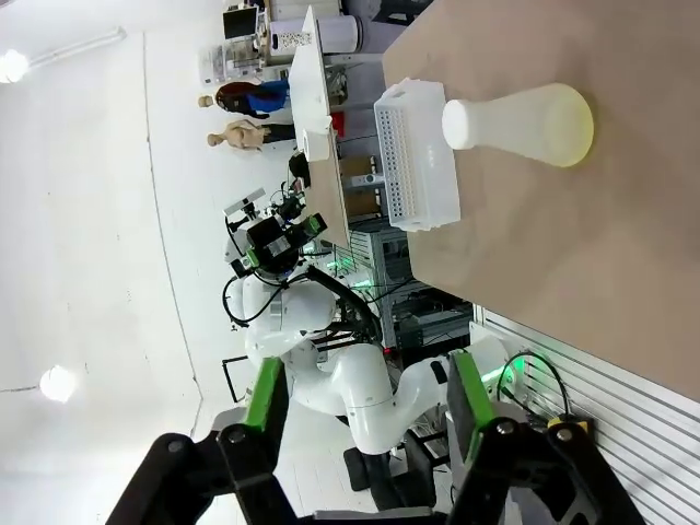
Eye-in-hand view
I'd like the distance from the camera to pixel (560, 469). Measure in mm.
Roughly 85 mm from the viewpoint.
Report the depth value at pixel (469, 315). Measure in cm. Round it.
That's 209 cm.
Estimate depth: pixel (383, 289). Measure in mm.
The camera is 1850 mm from pixel (383, 289).
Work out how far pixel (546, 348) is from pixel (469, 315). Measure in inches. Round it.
~55 in
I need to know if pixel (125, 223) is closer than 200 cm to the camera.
No
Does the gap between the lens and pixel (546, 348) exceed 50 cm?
Yes
